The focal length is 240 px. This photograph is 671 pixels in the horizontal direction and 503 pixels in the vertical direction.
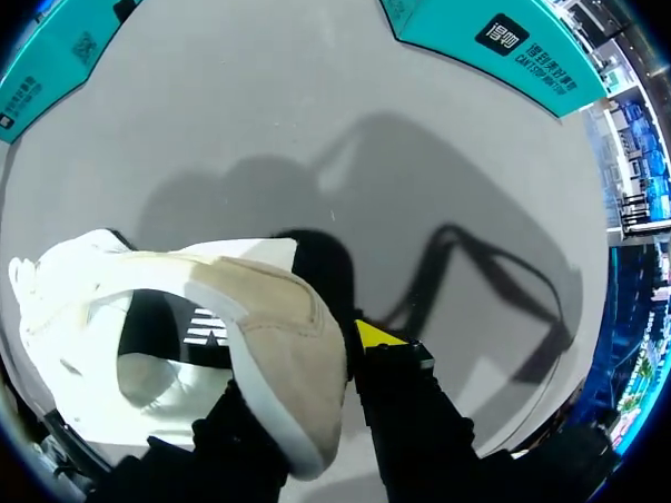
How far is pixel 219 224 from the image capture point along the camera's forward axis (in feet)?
0.48

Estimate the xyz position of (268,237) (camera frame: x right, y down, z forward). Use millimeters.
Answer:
(-44, -9, 152)

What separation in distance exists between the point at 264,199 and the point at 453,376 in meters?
0.22

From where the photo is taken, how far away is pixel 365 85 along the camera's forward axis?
165 millimetres

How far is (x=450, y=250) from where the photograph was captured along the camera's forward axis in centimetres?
17.6

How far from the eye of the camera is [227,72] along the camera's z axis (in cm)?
14.4

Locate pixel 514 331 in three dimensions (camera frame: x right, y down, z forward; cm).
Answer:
(19.5, 9.1, 19.3)

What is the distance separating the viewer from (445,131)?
0.18 meters

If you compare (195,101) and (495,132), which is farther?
(495,132)

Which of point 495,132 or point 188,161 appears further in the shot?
point 495,132

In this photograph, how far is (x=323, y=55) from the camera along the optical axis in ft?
0.52

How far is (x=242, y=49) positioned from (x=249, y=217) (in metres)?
0.17

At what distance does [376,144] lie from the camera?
0.544 ft

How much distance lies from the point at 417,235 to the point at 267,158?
124 millimetres

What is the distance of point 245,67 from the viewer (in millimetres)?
147

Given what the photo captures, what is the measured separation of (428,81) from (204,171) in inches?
8.71

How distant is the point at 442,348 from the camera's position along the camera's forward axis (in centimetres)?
17.5

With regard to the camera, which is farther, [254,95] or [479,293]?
[479,293]

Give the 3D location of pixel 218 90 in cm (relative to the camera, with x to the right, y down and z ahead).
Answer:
(-9.7, -13.1, 14.4)

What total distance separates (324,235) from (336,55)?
0.17m

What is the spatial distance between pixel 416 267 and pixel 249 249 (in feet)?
0.39
